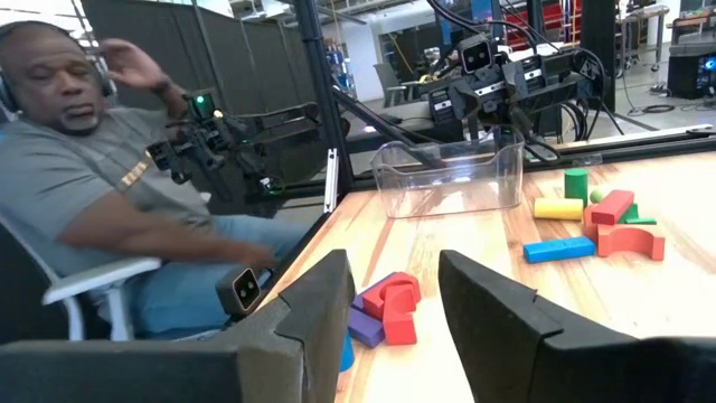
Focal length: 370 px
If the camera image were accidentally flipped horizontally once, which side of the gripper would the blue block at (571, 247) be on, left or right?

left

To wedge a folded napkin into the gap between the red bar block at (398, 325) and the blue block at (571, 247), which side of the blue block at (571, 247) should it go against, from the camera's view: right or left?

left

